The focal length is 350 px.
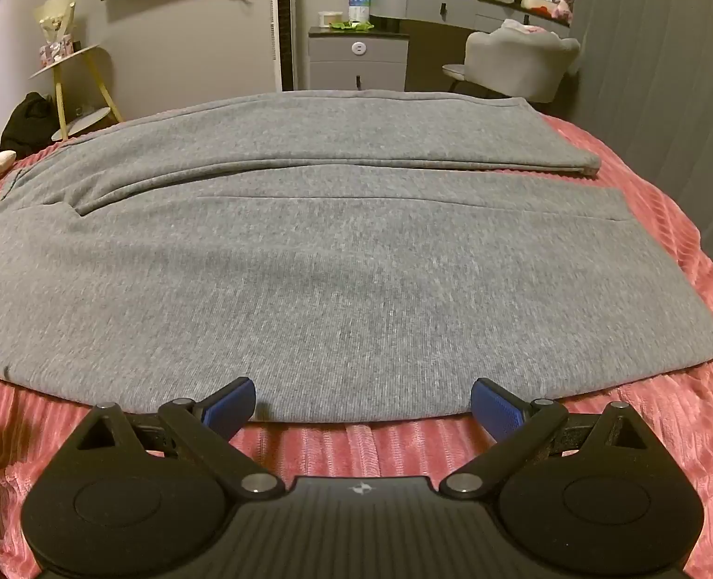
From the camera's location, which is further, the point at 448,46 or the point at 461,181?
the point at 448,46

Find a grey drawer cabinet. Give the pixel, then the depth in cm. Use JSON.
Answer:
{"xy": [357, 62], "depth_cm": 115.9}

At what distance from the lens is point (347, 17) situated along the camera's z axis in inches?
48.69

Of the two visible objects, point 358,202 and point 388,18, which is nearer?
point 358,202

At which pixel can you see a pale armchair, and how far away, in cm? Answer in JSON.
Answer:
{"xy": [521, 62], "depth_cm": 95.2}

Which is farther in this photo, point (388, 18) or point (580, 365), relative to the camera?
point (388, 18)

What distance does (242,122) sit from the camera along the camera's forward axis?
0.379 meters

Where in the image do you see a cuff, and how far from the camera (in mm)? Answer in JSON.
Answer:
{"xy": [586, 164], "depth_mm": 349}

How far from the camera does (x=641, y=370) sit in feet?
0.559

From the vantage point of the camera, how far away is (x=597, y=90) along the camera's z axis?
0.975m

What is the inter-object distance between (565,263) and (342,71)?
4.210ft

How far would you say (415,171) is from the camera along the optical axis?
31.8 centimetres

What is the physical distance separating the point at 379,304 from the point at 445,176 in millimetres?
179

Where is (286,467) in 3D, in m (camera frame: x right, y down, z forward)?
(-0.033, 0.081, 0.143)

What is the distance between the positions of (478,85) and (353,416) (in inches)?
55.10

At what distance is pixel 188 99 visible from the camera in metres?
1.514

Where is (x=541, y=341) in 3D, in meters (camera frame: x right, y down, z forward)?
(0.113, 0.031, 0.190)

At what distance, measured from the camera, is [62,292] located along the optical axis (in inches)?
7.87

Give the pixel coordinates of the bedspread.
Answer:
(661,426)

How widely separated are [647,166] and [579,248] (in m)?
1.069

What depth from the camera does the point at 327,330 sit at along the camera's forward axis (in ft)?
0.633
